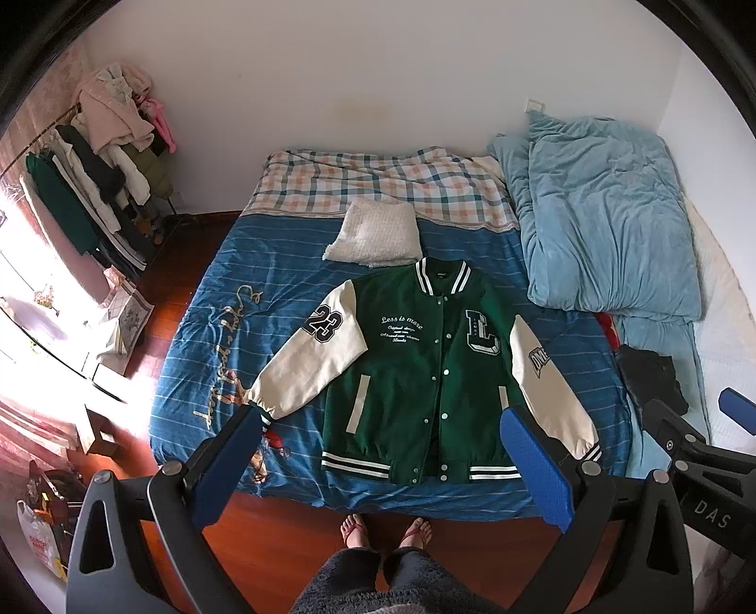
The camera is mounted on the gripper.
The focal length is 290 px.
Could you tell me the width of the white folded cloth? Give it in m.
0.249 metres

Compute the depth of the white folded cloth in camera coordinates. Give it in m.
0.856 metres

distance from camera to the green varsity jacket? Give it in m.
0.669 metres

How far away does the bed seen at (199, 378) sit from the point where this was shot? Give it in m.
0.653 metres

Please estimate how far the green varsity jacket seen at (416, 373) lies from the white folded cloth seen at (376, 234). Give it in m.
0.439 metres

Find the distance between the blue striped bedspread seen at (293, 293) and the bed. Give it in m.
0.365 metres

